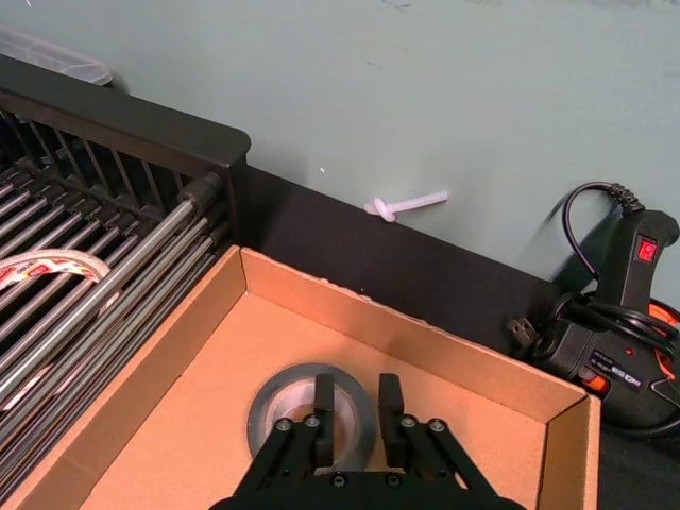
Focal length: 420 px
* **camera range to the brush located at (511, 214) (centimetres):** not visible
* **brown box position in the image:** (446, 355)
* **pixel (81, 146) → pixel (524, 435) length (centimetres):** 33
